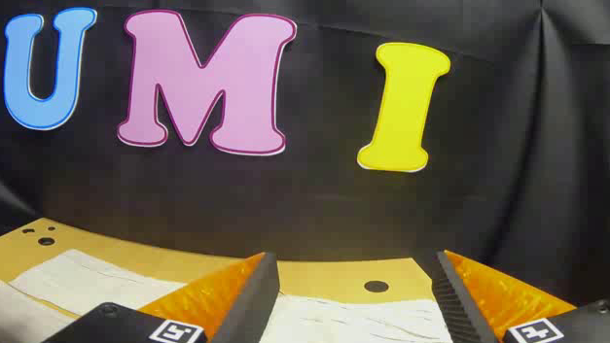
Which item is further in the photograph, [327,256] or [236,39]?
[327,256]

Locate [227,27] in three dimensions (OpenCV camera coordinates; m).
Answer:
(-0.152, -0.286, 0.495)

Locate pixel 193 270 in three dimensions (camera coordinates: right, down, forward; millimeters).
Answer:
(-253, 256, 632)

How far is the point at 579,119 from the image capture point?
0.52 m

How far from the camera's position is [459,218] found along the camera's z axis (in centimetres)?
75.0

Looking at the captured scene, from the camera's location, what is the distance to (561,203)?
1.914ft

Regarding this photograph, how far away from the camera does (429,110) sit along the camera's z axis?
0.62 m

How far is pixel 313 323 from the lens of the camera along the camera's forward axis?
1.593ft

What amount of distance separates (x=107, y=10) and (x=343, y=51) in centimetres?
51.3

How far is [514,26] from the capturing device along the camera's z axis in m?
0.57

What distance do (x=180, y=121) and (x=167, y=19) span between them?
222 mm

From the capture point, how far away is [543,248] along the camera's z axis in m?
0.62

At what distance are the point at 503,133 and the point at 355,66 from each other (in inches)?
17.72

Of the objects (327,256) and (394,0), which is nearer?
(394,0)

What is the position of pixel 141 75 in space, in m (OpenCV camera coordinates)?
(-0.325, -0.192, 0.516)

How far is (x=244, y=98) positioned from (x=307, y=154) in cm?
17.5

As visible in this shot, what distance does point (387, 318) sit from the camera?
1.627ft

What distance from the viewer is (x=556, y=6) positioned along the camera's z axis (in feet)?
1.63

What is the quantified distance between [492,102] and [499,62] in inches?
4.61

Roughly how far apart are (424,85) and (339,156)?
9.60 inches

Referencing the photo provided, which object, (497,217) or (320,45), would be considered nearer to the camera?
(320,45)
